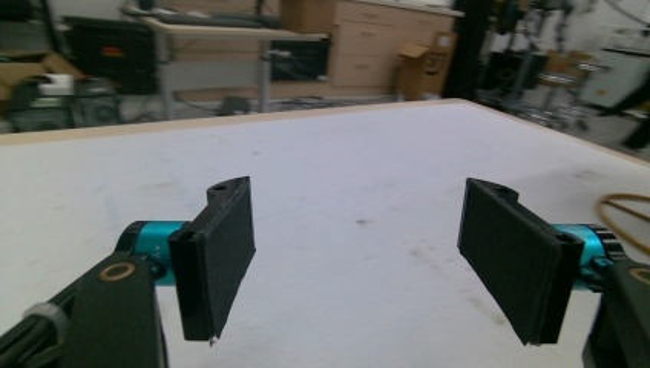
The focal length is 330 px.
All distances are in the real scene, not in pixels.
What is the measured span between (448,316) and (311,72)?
3029 mm

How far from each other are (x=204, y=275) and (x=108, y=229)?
0.211 m

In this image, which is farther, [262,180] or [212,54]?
[212,54]

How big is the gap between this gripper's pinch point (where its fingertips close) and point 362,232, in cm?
15.9

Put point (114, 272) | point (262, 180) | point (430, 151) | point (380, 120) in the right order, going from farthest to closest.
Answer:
point (380, 120) → point (430, 151) → point (262, 180) → point (114, 272)

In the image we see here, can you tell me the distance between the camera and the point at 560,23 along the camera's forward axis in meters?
3.241

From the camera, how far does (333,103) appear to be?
299.4cm

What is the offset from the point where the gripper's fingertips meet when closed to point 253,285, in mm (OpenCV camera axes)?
(-54, 56, 94)

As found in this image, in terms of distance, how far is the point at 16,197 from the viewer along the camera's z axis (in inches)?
10.12

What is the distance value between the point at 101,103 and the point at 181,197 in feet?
4.744

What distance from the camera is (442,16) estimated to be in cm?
340.5

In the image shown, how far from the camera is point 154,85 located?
2.464m

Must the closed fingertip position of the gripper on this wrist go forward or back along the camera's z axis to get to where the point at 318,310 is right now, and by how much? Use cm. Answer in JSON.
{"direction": "forward", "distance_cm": 8.3}

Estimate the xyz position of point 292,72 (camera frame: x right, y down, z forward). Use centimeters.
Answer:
(-29.3, -97.7, 292.7)

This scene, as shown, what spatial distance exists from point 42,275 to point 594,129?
163.64 inches

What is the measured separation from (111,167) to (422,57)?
3.103 meters

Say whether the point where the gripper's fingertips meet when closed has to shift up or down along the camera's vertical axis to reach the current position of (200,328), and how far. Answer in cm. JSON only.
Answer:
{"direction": "down", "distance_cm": 2.5}

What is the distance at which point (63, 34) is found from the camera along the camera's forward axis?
2.262 meters

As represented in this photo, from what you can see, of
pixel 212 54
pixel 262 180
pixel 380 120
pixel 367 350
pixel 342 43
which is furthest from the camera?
pixel 342 43

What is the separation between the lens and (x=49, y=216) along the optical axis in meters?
0.241

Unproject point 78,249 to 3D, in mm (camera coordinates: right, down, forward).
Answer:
(-162, 43, 217)

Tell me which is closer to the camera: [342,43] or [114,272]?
[114,272]

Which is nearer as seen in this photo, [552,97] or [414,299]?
[414,299]

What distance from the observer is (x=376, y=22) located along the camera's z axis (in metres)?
3.059

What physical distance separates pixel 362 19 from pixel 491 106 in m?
1.605

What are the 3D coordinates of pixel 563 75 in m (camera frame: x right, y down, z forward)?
(2.365, -1.073, 3.279)

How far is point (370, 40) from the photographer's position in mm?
3116
